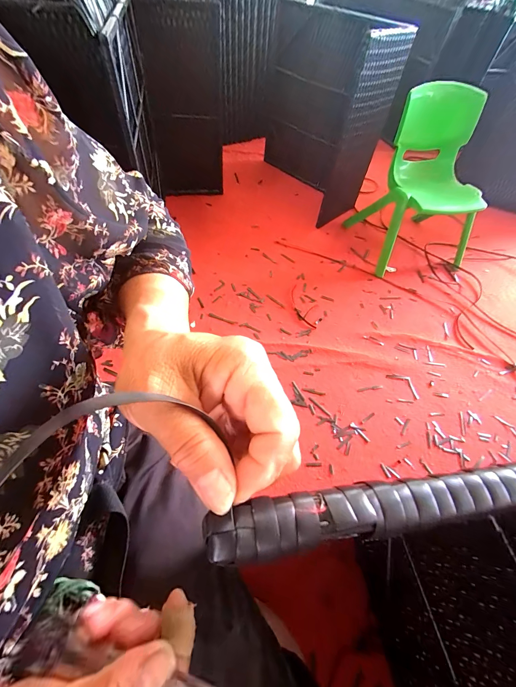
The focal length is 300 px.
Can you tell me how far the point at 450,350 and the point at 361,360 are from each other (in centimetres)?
32.9

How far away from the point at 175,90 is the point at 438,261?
1250mm

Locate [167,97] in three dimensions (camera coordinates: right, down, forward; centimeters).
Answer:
(-34.5, -94.2, 112.9)

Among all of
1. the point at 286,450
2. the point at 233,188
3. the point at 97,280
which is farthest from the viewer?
the point at 233,188

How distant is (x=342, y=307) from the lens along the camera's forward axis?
1068mm

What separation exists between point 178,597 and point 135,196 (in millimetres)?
287

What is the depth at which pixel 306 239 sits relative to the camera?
1.279 m

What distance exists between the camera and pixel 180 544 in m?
0.249

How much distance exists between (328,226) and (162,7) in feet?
3.146

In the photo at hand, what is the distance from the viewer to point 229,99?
175.5 cm

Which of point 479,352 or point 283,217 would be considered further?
point 283,217

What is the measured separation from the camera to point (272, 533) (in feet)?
0.388

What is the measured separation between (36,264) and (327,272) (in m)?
1.120

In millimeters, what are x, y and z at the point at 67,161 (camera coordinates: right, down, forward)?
(-118, -113, 183)

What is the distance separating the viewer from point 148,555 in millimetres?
235

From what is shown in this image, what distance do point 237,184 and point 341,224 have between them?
59.3 cm

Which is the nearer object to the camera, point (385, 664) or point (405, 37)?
point (385, 664)

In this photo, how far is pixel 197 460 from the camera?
117mm

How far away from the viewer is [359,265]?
1216 millimetres

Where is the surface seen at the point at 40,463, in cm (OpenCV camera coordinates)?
(-11.4, 6.3, 15.5)

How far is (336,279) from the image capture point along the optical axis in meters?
1.158

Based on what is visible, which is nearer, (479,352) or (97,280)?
(97,280)

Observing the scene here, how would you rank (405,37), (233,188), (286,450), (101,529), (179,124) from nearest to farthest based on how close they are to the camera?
(286,450), (101,529), (405,37), (179,124), (233,188)
